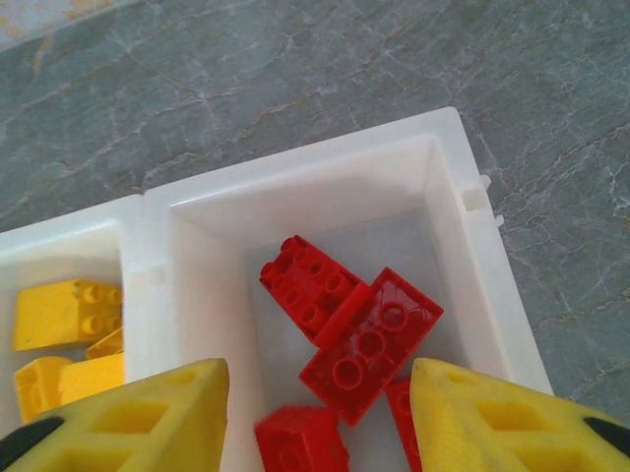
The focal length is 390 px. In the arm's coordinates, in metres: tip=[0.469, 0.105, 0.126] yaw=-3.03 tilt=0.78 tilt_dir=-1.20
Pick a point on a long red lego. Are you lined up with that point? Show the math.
Long red lego: at (318, 292)
Spot straight below the gripper: (361, 365)
Error right in the image ≈ -0.017 m
Error up in the image ≈ 0.030 m
Image right, in the arm's axes = (cos(yaw), sin(yaw)) = (cos(-3.03), sin(-3.03)) = (-0.994, -0.111)
Image up, in the arm's axes = (-sin(yaw), cos(yaw)) = (0.111, -0.994)
Move = error right × image right + error up × image up = -0.017 × (-0.994, -0.111) + 0.030 × (0.111, -0.994) = (0.020, -0.028) m
New position = tip + move = (0.469, 0.105) + (0.020, -0.028) = (0.489, 0.077) m
Distance to move = √(0.020² + (-0.028)²) = 0.034 m
Lined up (within 0.02 m)? 0.034 ≥ 0.02, so no
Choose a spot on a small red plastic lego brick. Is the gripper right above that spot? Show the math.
Small red plastic lego brick: at (298, 438)
Spot straight below the gripper: (361, 365)
Error right in the image ≈ -0.023 m
Error up in the image ≈ -0.027 m
Image right, in the arm's axes = (cos(yaw), sin(yaw)) = (cos(-3.03), sin(-3.03)) = (-0.994, -0.111)
Image up, in the arm's axes = (-sin(yaw), cos(yaw)) = (0.111, -0.994)
Move = error right × image right + error up × image up = -0.023 × (-0.994, -0.111) + (-0.027) × (0.111, -0.994) = (0.020, 0.029) m
New position = tip + move = (0.469, 0.105) + (0.020, 0.029) = (0.489, 0.134) m
Distance to move = √(0.020² + 0.029²) = 0.035 m
Lined up (within 0.02 m)? 0.035 ≥ 0.02, so no
